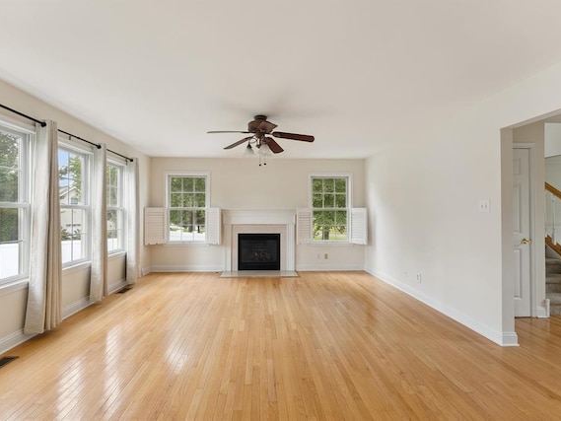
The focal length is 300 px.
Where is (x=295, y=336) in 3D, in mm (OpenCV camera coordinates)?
(147, 1301, 3139)

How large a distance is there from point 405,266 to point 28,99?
17.8 ft

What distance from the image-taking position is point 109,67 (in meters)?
2.45

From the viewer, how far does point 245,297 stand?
461 cm

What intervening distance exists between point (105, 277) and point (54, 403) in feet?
8.20

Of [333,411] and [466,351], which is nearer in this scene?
[333,411]

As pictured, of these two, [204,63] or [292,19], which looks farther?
[204,63]

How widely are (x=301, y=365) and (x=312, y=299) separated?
79.3 inches

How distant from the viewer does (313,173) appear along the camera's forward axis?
6750 millimetres

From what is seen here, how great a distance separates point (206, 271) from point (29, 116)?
4.30 metres

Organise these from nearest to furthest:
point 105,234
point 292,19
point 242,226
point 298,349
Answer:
point 292,19 < point 298,349 < point 105,234 < point 242,226

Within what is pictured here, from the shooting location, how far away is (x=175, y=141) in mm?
5007

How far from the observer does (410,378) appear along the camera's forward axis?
93.9 inches

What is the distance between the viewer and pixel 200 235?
6.57m

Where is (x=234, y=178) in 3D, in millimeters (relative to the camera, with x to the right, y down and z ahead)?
(-1021, -687, 6585)

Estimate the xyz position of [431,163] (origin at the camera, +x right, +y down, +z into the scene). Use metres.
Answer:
(2.08, -0.65, 4.31)

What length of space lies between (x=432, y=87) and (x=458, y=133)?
107 cm

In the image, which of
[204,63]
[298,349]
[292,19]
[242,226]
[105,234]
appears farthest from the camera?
[242,226]

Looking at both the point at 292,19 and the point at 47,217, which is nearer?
the point at 292,19

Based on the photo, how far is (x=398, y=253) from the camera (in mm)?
5276

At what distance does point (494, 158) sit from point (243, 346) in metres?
3.13

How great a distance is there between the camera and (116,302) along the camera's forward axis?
426 centimetres

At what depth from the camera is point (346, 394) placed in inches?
84.7
